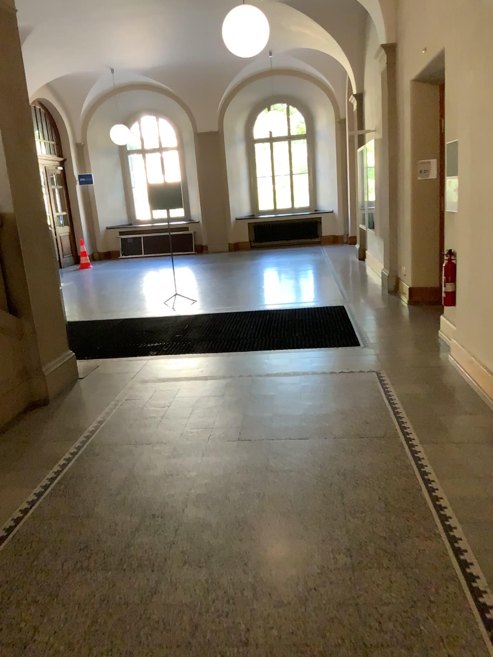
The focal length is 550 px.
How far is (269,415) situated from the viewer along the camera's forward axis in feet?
12.5

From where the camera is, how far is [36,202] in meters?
4.31

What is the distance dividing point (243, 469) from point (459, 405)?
1653 mm

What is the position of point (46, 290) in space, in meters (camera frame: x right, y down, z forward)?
(-1.67, -0.26, 4.57)

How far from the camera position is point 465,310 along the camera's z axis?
4.23 metres

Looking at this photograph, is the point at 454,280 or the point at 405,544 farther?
the point at 454,280

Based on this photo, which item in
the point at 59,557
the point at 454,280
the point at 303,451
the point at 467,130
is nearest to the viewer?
the point at 59,557

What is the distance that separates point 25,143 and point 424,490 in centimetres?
372

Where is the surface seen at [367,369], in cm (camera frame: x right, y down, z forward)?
(103, 41, 462)

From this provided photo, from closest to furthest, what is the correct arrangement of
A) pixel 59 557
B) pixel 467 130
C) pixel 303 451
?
1. pixel 59 557
2. pixel 303 451
3. pixel 467 130

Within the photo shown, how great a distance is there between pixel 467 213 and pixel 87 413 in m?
3.22

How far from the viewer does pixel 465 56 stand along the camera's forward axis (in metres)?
3.82

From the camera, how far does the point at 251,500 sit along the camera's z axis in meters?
2.79

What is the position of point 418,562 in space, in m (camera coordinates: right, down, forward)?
(0.71, 0.99, 2.24)

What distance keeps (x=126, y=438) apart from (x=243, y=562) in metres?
1.52

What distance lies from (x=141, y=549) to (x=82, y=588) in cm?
30

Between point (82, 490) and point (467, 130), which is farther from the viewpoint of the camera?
point (467, 130)

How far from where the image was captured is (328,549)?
2.36m

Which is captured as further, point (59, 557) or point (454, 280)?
point (454, 280)

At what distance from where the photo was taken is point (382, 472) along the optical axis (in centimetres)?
295

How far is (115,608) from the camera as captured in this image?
2111mm

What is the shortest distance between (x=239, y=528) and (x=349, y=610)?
692mm

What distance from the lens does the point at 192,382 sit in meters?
4.60
